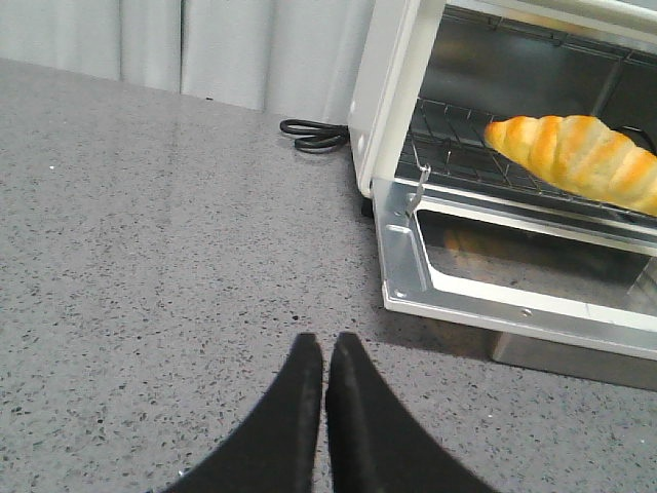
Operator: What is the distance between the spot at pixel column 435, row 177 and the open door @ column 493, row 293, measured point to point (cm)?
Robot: Best guess: 16cm.
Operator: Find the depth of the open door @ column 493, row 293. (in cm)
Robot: 31cm from the camera.
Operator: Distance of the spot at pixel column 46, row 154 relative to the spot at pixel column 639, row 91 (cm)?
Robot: Best guess: 60cm.
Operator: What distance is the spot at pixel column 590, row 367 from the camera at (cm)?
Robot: I'd say 31cm.
